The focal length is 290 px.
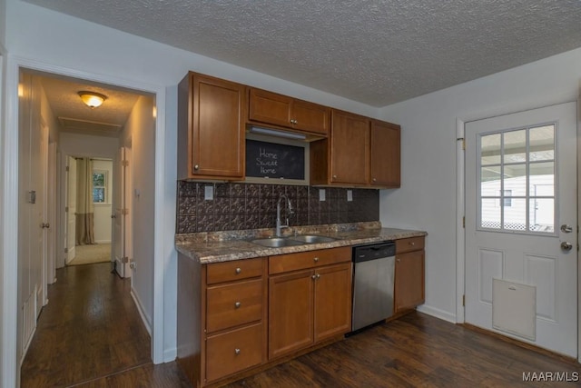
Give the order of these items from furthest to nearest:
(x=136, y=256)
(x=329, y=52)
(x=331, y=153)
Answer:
(x=136, y=256) > (x=331, y=153) > (x=329, y=52)

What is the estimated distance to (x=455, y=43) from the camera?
229 cm

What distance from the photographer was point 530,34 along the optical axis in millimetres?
2156

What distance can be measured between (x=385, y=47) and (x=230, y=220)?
6.38ft

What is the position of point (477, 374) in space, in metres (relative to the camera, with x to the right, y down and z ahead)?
(1.38, 1.34, 2.17)

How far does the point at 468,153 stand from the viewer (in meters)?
3.06

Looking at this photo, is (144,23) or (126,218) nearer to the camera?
(144,23)

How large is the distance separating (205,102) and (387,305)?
8.34 feet

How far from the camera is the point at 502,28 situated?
82.1 inches

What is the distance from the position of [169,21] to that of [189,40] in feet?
0.87

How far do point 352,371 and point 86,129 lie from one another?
5.58m

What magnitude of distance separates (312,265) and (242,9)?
1.92 meters

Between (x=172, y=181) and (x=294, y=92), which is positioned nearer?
(x=172, y=181)

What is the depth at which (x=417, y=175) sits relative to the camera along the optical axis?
3521mm

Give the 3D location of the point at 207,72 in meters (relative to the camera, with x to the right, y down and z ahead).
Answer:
(-0.73, -1.07, 2.58)

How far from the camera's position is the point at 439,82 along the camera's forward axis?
3.07 metres

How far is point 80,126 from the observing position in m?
4.98

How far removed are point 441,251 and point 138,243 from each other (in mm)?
3514

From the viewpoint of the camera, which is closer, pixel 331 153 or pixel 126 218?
pixel 331 153

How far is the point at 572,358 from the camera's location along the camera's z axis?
2.35 meters

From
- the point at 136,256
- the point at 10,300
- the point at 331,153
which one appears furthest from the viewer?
the point at 136,256

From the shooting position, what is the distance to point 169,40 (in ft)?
7.53

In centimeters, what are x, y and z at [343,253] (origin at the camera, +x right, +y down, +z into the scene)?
(47, 53, 262)
